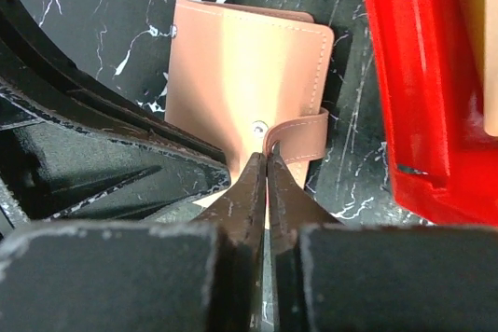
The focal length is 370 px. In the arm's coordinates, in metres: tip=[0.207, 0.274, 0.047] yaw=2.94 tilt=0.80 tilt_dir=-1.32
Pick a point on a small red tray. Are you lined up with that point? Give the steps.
Small red tray: pixel (453, 174)
Spot straight below the gripper: (299, 145)
Gap right in the picture: about 0.067 m
Gap up in the picture: about 0.006 m, after correcting for the viewing angle (in raw pixels, the point is below the landing spot)
Picture right, in the arm's axes = (cos(yaw), sin(yaw)) = (cos(2.94), sin(2.94)) = (-0.980, 0.200)
Picture up, in the arm's axes = (-sin(yaw), cos(yaw)) = (-0.200, -0.980)
Move = gap right * picture right + gap up * picture up = 0.067 * (-0.980, 0.200) + 0.006 * (-0.200, -0.980) = (-0.067, 0.008) m
Goal = tip + move = (0.207, 0.274) + (-0.067, 0.008) = (0.140, 0.282) m
Distance to move = sqrt((-0.067)^2 + 0.008^2) = 0.067 m
Lined up (within 0.02 m)? 0.067 >= 0.02, so no
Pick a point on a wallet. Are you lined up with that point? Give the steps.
Wallet: pixel (248, 66)
Spot straight below the gripper: (299, 145)
Gap right in the picture: about -0.019 m
Gap up in the picture: about 0.039 m
Picture right, in the arm's axes = (cos(yaw), sin(yaw)) = (cos(2.94), sin(2.94)) = (-0.980, 0.200)
Picture up, in the arm's axes = (-sin(yaw), cos(yaw)) = (-0.200, -0.980)
Move = gap right * picture right + gap up * picture up = -0.019 * (-0.980, 0.200) + 0.039 * (-0.200, -0.980) = (0.011, -0.042) m
Goal = tip + move = (0.207, 0.274) + (0.011, -0.042) = (0.218, 0.232) m
Distance to move = sqrt(0.011^2 + (-0.042)^2) = 0.043 m
Lined up (within 0.02 m)? 0.043 >= 0.02, so no
